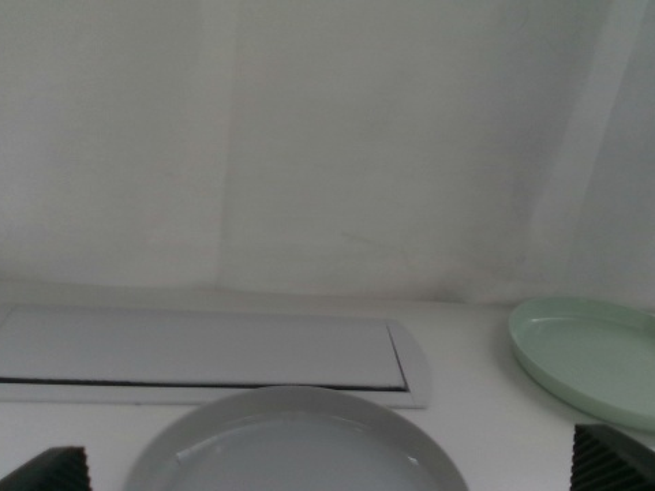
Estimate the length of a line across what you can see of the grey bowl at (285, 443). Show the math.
True size ~ 16.1 cm
Edge pixels: (154, 438), (430, 438)
Apparent size = 430 - 154 = 276 px
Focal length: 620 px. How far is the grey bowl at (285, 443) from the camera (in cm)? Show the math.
Distance from the camera = focal length * true size / apparent size = 620 * 16.1 / 276 = 36.2 cm
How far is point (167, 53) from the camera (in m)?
0.454
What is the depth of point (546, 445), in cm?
40.8
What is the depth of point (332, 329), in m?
0.509
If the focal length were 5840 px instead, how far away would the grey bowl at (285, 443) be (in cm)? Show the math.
Distance from the camera = focal length * true size / apparent size = 5840 * 16.1 / 276 = 340.7 cm
